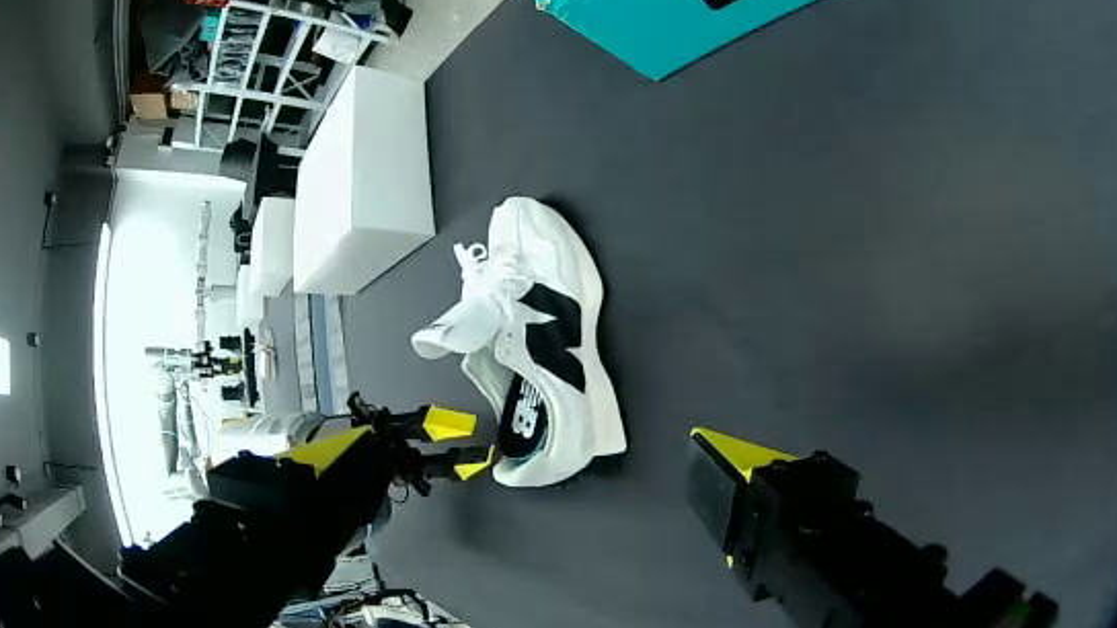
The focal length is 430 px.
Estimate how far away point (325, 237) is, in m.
0.652
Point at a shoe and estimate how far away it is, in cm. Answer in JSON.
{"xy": [524, 323], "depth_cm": 37.6}
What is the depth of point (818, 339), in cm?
26.5
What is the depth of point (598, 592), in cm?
39.0
